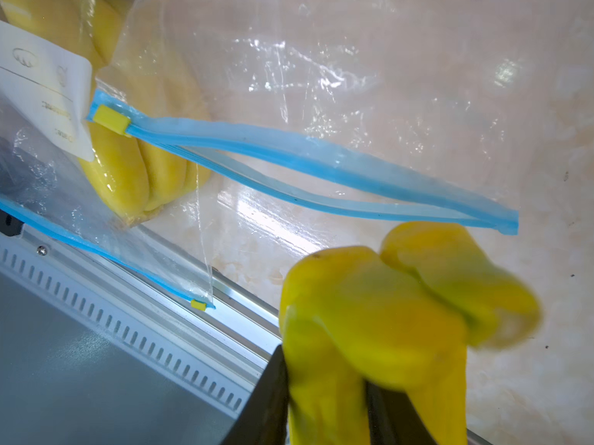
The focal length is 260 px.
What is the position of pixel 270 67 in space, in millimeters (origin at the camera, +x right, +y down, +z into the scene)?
(-20, -117, 208)

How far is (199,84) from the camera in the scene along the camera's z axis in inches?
8.81

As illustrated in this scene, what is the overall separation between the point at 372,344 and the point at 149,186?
0.180 metres

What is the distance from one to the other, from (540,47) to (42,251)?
0.485m

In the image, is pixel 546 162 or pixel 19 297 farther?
pixel 19 297

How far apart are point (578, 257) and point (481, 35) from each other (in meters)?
0.180

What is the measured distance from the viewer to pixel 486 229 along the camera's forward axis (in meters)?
0.195

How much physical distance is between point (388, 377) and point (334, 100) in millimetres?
187

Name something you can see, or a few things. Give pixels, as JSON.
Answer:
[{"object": "opened zip-top bag", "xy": [306, 154]}]

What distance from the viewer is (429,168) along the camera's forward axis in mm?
197

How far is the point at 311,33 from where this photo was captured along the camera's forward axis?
0.196 meters

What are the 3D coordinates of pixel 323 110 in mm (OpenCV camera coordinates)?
(23, -85, 206)

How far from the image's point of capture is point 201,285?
0.269 metres

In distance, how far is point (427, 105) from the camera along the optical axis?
0.616 feet

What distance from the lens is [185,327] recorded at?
0.283m

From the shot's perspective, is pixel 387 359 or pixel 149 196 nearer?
pixel 387 359

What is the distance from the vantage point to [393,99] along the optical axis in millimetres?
192

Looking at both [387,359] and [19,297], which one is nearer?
[387,359]
